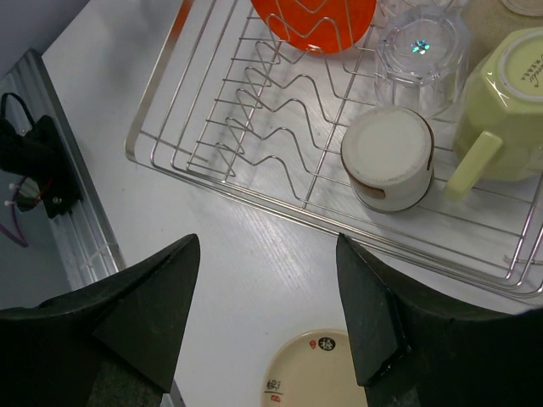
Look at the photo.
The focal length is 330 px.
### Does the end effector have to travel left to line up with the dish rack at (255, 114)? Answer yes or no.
yes

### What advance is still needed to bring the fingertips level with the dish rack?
I'd say 0.280 m.

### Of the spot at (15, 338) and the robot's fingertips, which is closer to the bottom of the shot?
The spot at (15, 338) is closer to the bottom edge than the robot's fingertips.

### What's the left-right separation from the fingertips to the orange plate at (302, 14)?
I'd say 0.029 m right.

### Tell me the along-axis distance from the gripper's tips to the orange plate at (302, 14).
About 0.301 m along the axis.

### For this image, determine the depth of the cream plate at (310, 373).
0.340 m.

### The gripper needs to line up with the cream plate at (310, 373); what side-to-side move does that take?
0.038 m right, roughly.

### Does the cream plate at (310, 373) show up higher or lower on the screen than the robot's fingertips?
The cream plate at (310, 373) is lower in the 2D image.

